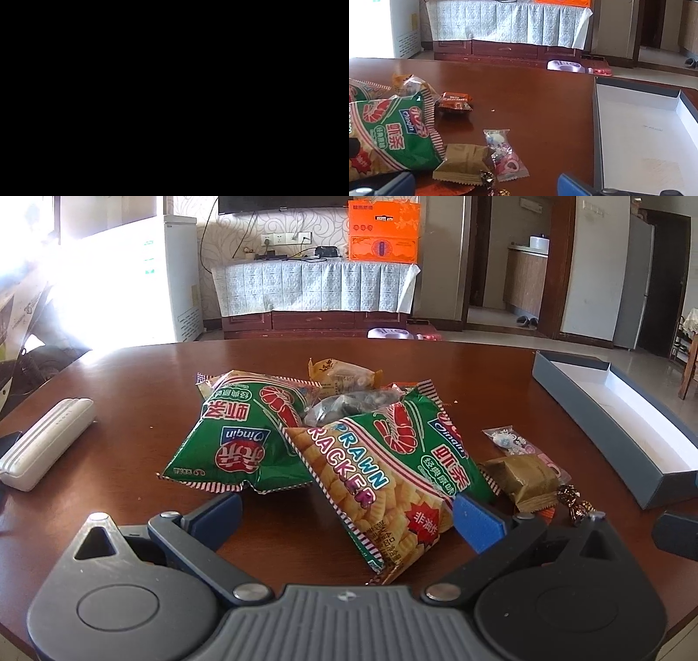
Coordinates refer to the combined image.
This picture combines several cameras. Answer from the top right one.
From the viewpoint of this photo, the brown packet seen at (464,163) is 28.6 centimetres away.
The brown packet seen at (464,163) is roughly 5.1 centimetres across.
